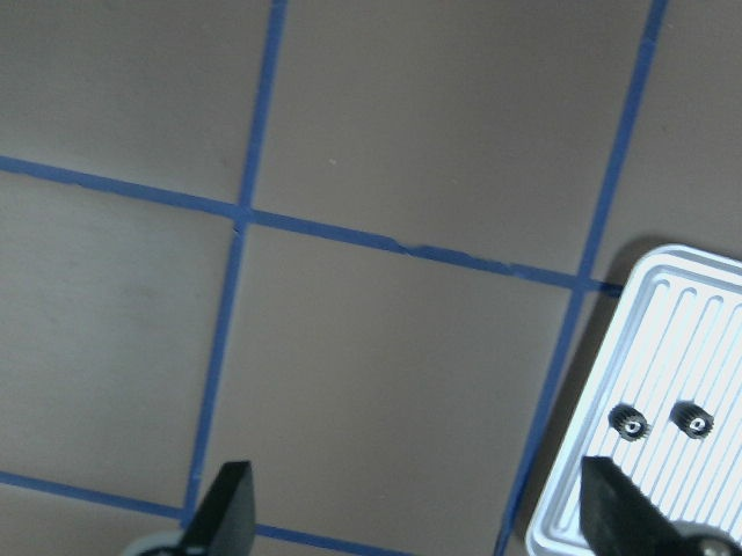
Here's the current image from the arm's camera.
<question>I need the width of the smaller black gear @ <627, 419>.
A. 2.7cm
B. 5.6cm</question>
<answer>A</answer>
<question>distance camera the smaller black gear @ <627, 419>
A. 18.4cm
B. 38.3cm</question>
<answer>B</answer>
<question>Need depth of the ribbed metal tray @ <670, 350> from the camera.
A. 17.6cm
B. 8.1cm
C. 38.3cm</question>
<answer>C</answer>
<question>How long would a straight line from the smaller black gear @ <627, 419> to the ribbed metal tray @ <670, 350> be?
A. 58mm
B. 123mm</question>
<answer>A</answer>
